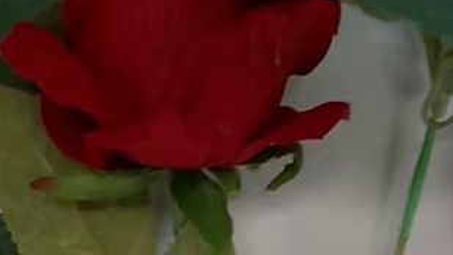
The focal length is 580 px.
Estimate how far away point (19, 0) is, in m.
0.176
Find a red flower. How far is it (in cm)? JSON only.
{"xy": [149, 46], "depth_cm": 13.3}
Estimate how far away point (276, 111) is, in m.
0.155
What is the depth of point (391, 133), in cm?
21.3
